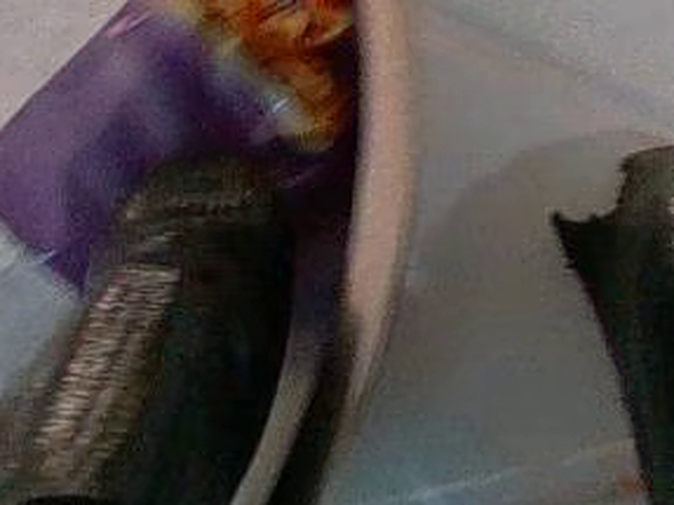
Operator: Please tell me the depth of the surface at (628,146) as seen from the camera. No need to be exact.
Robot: Close to 4in.
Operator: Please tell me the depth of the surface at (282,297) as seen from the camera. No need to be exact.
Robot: Close to 4in.
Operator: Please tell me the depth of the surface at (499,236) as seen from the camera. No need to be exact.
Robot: Close to 4in.
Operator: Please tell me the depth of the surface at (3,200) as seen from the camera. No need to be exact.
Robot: Close to 4in.
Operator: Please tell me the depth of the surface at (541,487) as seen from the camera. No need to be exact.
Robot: Close to 4in.
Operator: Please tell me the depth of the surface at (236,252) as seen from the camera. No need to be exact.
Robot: Close to 3in.
